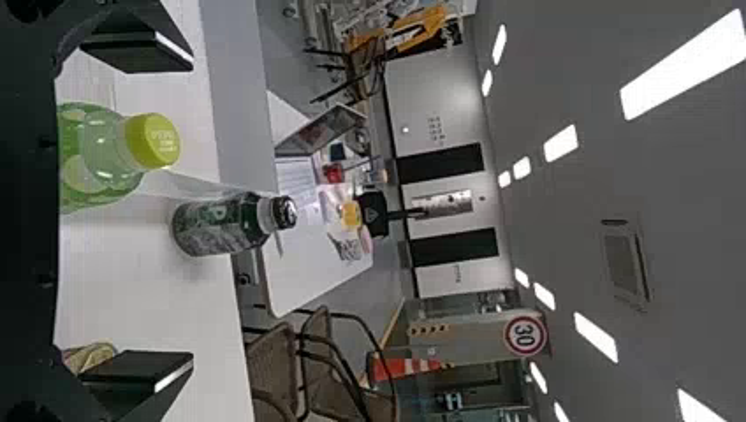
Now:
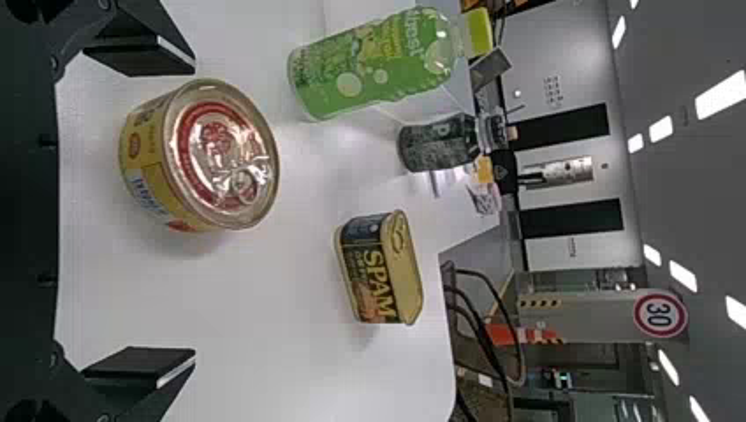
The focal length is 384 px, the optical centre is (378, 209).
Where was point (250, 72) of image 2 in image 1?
out of view
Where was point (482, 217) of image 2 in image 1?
[349, 263]
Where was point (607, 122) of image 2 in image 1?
[482, 159]
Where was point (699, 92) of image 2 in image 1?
[545, 139]
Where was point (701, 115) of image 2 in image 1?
[548, 158]
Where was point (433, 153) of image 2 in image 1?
[212, 238]
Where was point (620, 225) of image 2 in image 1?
[496, 252]
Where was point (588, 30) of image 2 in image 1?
[463, 78]
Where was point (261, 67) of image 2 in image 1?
out of view
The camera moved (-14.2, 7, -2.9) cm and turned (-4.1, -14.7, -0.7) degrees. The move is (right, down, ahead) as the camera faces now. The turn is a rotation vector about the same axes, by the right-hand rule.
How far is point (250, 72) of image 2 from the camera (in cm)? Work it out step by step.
In image 1: out of view, so can't triangulate
Depth ≈ 26.2 cm
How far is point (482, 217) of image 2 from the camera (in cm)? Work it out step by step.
In image 1: (349, 263)
Lens distortion: small
Without the rotation = (349, 263) rotated by (4.1, 14.7, 0.7) degrees = (448, 236)
Parallax in x = 448 - 482 = -34 px
Pixels from centre = 448 - 378 = 70 px
Depth = (focal length × move right - pixels from centre × move ahead) / parallax = (384 × (-14.2) - 70 × (-2.9)) / (-34) = (-5452.8 - (-203)) / (-34) = -5249.8 / (-34) = 154.4 cm
